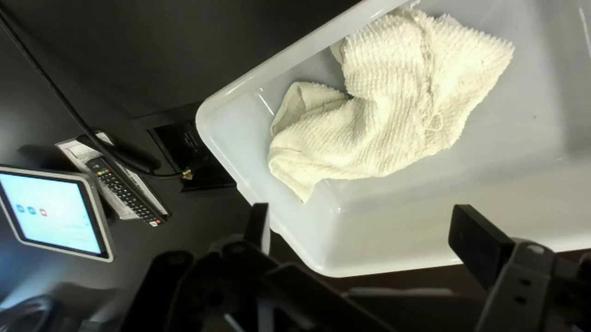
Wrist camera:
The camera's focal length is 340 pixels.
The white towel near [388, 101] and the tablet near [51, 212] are 672 millimetres apart.
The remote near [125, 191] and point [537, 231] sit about 581 millimetres from each other.
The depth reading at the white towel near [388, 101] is 286 millimetres.
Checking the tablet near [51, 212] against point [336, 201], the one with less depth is point [336, 201].
